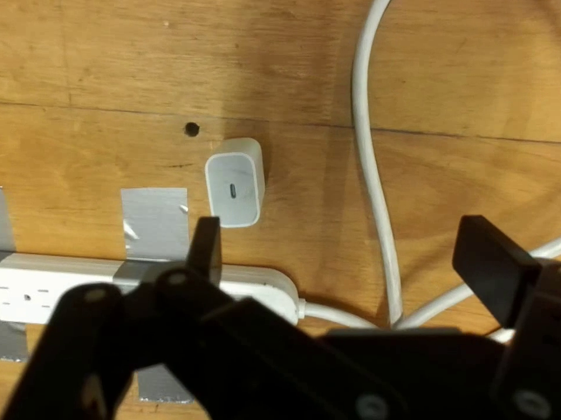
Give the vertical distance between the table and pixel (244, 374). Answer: 204 millimetres
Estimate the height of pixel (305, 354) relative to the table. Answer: 205 millimetres
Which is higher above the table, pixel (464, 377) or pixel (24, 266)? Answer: Pixel (464, 377)
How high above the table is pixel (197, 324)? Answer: 193 millimetres
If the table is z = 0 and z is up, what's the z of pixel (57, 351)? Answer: 204 millimetres
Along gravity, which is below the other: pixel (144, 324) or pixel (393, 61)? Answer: Pixel (393, 61)
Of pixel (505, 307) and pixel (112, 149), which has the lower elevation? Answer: Pixel (112, 149)
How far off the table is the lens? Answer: 272 millimetres
